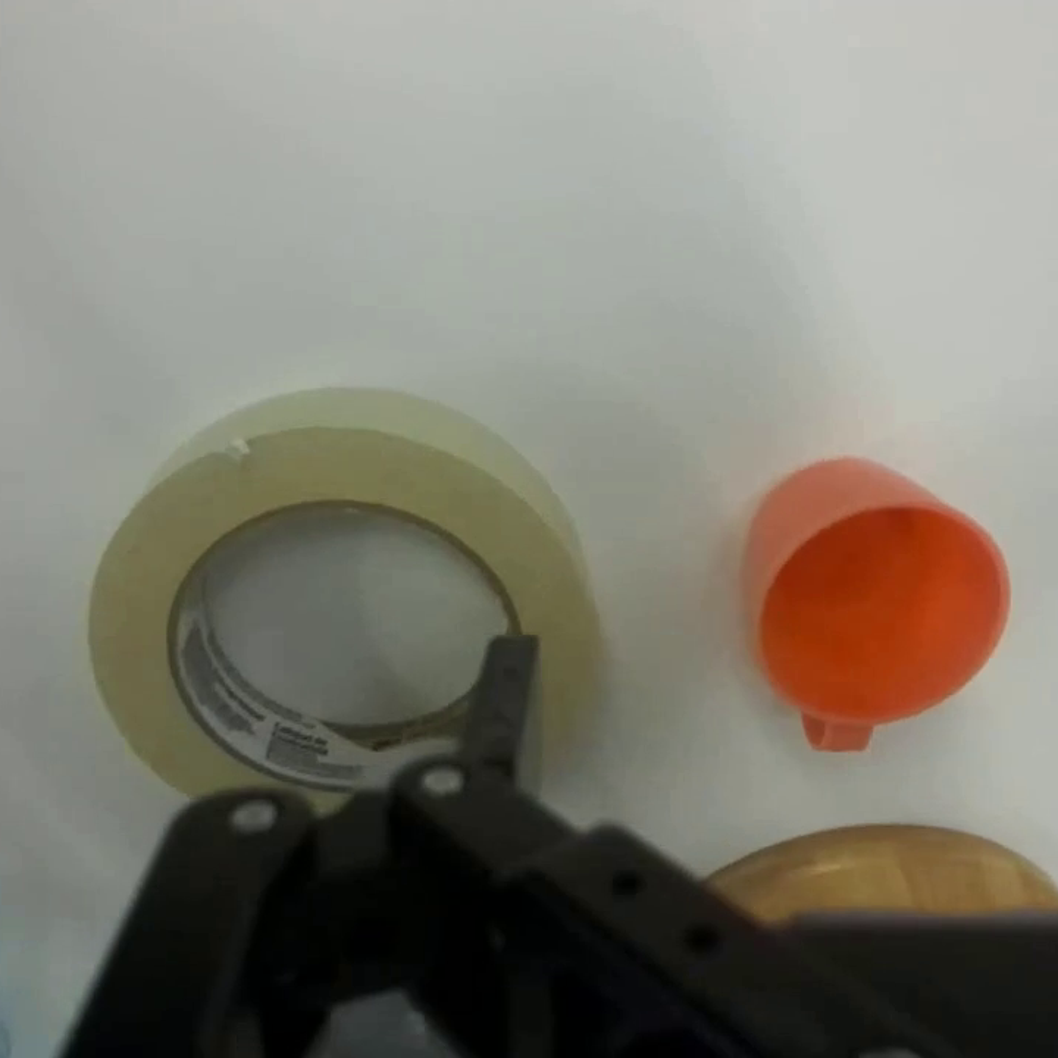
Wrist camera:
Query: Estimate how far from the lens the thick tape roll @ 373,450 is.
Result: 23.4 centimeters
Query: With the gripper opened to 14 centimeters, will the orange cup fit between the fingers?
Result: yes
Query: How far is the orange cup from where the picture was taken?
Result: 28.4 centimeters
